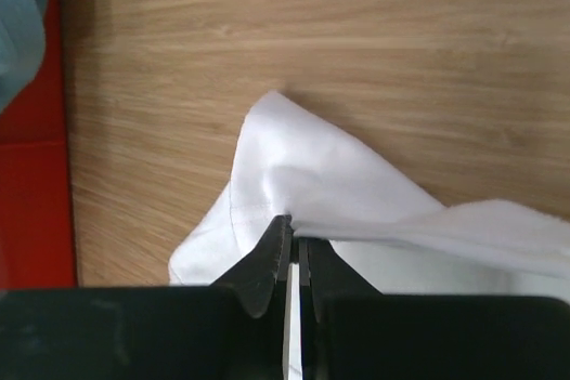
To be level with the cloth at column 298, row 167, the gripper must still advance 3.3 centimetres.
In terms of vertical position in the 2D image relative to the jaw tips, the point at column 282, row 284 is further down.
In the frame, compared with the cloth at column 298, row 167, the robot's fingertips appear lower.
